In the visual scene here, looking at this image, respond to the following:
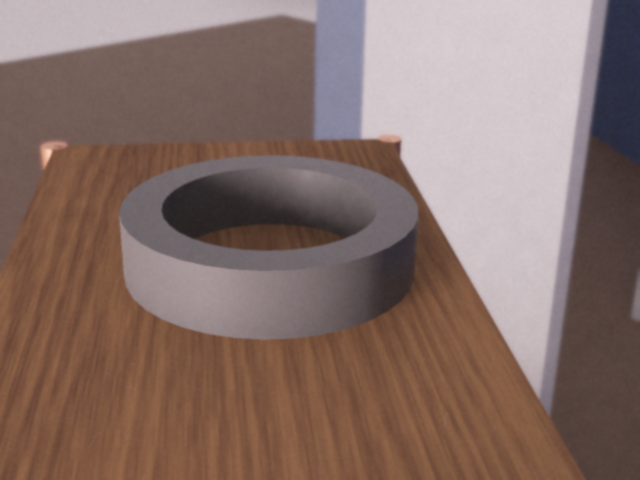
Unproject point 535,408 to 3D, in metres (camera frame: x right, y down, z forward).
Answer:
(0.060, 0.047, 0.268)

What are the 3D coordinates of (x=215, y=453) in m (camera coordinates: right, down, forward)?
(-0.027, 0.055, 0.247)

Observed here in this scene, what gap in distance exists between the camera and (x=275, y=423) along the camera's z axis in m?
0.260

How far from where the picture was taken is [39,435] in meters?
0.253

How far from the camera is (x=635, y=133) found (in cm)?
380.4

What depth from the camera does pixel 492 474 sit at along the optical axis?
0.241 m

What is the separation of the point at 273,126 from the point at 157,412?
3.956 metres

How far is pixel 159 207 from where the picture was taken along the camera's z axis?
1.096 ft

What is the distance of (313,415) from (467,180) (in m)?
1.181

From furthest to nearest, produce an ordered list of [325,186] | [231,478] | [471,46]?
1. [471,46]
2. [325,186]
3. [231,478]

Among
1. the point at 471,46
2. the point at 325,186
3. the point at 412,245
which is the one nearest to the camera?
the point at 412,245

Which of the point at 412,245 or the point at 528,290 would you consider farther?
the point at 528,290

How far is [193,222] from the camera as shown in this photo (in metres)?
0.365

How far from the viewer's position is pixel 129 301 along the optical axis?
12.66 inches

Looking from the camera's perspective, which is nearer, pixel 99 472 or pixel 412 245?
pixel 99 472

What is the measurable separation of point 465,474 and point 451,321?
7.9 centimetres

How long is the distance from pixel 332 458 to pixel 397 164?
0.224 metres

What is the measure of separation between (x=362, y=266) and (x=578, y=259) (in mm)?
2810

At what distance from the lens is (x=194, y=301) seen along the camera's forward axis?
300 mm

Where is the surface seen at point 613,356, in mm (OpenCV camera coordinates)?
(758, 301, 2468)

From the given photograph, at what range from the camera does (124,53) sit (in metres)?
5.342

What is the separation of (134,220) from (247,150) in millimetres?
147

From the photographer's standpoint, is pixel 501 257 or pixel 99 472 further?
pixel 501 257
